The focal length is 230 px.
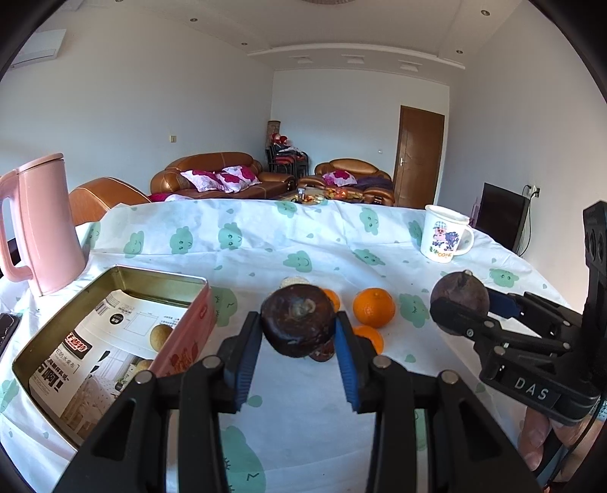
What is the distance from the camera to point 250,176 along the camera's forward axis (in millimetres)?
3067

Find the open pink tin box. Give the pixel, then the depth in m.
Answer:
(114, 334), 0.184 m

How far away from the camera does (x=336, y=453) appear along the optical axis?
11.6 centimetres

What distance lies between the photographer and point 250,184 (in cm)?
293.7

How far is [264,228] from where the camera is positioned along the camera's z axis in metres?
0.426

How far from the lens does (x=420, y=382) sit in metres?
0.068

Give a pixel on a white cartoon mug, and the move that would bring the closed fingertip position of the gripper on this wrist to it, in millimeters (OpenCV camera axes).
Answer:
(444, 239), offset (282, -73, 249)

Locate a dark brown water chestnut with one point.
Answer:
(298, 321)

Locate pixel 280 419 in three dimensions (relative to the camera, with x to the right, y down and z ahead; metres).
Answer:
(-0.012, 0.118, 0.141)

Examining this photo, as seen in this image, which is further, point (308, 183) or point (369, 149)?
point (369, 149)

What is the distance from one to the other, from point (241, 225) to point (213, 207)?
0.231 feet

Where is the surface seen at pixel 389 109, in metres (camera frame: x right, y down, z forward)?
(1.728, -2.815, 3.446)

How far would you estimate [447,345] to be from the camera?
0.205 metres

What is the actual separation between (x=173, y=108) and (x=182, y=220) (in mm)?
2839

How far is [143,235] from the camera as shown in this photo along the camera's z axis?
36.0cm

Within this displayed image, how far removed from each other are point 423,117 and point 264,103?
122.61 inches

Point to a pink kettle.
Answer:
[42,224]

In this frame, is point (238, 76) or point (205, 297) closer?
point (205, 297)

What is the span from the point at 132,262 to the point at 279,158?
4034 millimetres

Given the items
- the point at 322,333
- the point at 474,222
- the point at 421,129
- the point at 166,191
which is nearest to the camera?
the point at 322,333

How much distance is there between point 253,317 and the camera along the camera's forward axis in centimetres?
11.0
